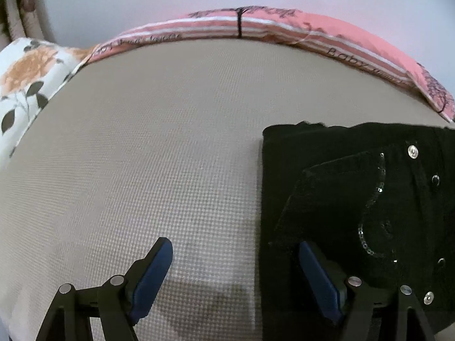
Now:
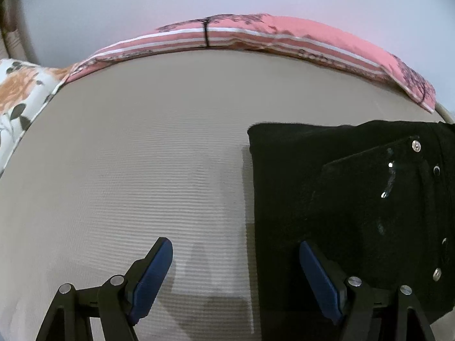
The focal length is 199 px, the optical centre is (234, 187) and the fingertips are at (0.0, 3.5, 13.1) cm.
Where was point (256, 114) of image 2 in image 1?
[284, 111]
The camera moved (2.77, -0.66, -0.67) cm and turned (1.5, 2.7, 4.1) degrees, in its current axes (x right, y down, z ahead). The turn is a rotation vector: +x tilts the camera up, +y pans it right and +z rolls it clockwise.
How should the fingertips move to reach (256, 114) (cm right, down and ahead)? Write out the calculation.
Match in image 1: (284, 111)
Lens distortion: too large to triangulate
Depth ≈ 23.9 cm
Right of the camera ≈ 2.8 cm
Down from the camera ≈ -9.3 cm
Offset = (right, down, depth) - fingertips = (2.8, -9.3, 23.9) - (0.0, 3.5, 13.1) = (2.8, -12.8, 10.8) cm
Would closing now pinch that exact spot? no
